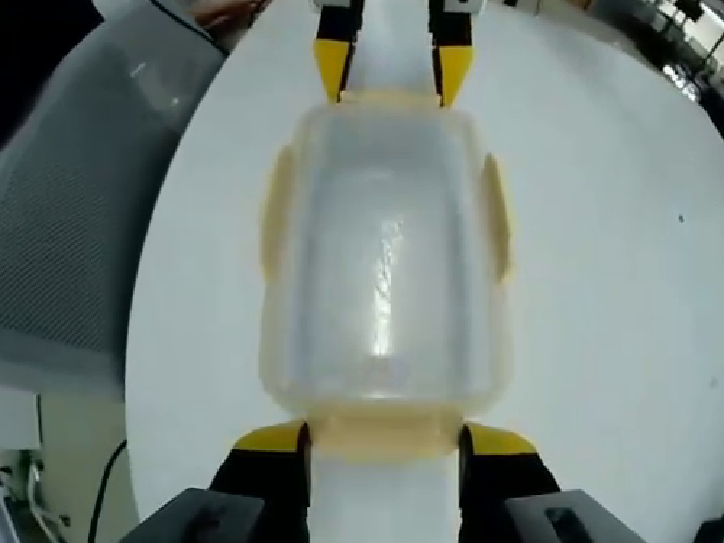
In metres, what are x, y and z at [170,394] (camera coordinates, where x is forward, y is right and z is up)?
(0.183, -0.145, -0.088)

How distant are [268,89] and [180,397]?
305 millimetres

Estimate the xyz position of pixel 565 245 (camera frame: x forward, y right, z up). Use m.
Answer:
(0.208, 0.163, 0.024)

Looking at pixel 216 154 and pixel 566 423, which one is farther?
pixel 216 154

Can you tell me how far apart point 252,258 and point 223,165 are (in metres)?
0.10

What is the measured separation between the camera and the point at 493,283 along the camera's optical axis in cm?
20.0

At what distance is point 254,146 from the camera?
9.83 inches

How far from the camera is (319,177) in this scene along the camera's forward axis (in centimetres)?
23.3

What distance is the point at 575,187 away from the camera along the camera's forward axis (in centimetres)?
22.6

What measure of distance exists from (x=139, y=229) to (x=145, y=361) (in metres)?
0.16

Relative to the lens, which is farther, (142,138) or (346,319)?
(142,138)

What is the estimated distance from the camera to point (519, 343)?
18.5 cm

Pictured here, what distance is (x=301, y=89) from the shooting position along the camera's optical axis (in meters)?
0.28

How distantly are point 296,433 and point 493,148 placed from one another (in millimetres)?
262

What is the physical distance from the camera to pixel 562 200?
22.2cm

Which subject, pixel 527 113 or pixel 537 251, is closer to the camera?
pixel 537 251

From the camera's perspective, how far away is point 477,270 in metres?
0.20

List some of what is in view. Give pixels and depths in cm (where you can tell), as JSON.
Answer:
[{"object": "clear plastic food container", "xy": [381, 258]}, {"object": "grey mesh office chair", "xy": [64, 215]}, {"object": "white table", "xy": [630, 258], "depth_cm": 20.2}]
